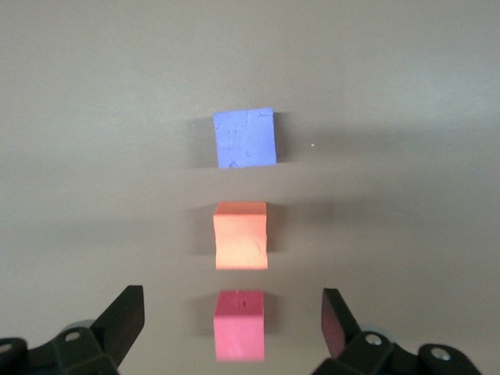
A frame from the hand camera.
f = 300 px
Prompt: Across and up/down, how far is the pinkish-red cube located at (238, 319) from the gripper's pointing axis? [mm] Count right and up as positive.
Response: -6, -108

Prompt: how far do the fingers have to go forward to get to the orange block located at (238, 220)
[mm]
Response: 176

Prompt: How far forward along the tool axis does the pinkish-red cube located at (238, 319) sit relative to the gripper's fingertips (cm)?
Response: 18.6

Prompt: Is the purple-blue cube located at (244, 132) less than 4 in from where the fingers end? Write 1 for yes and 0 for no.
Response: 0

